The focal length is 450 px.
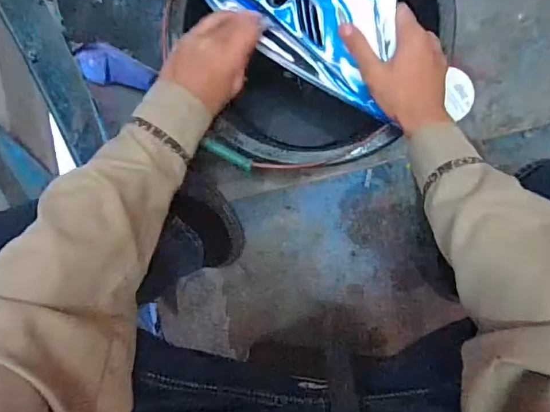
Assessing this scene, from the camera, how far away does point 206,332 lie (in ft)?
2.759

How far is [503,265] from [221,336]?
1.914 feet

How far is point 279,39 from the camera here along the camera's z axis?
51.1cm

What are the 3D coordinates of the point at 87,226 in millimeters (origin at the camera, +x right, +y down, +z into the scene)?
(-158, 17, 380)

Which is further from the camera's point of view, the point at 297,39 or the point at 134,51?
the point at 134,51

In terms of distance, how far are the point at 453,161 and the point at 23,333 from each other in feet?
1.245

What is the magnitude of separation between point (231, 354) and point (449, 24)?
2.097 feet

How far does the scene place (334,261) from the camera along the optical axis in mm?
820

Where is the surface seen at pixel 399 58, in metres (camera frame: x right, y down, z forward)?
(0.128, -0.151, 0.464)

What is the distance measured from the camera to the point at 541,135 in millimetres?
785

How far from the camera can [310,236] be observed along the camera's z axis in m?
0.821

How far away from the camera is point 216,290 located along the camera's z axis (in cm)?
83.4

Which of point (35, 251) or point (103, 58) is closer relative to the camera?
point (35, 251)

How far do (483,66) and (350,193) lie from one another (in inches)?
12.07

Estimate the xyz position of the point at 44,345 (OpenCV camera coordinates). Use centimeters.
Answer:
(-16.7, 10.1, 32.7)

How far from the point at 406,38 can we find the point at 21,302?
1.393ft

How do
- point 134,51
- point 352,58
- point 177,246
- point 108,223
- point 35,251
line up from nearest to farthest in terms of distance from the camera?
point 35,251
point 108,223
point 352,58
point 177,246
point 134,51

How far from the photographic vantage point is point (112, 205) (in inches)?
15.83

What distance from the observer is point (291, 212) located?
32.14 inches

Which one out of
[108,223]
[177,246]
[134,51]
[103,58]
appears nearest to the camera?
[108,223]

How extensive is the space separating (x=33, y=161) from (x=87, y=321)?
0.455 m

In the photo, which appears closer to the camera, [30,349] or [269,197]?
[30,349]

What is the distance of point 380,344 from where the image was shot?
31.05 inches
